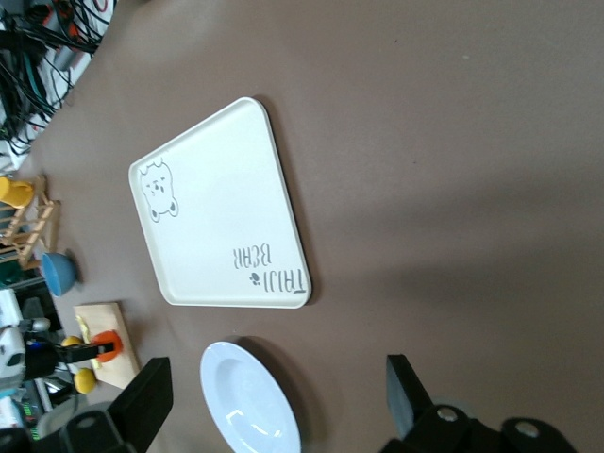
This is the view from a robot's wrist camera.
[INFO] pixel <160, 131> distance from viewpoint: 59 cm.
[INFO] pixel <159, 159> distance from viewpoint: 60 cm.
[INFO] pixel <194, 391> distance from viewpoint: 73 cm.
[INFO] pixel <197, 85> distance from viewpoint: 50 cm.
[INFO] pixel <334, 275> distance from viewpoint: 42 cm.
